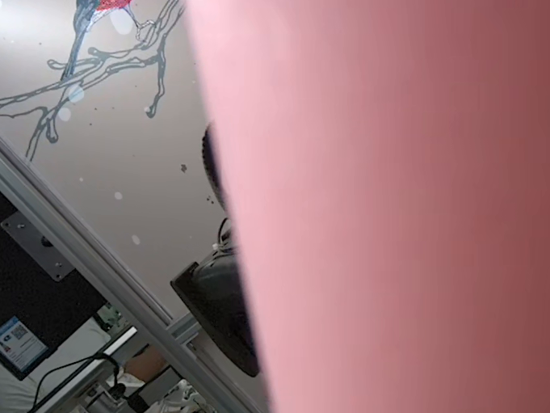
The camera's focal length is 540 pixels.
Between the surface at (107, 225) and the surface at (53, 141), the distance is 12.2 cm.
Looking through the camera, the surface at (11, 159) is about 84.9 cm away.
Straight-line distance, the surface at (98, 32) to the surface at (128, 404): 57.3 cm.
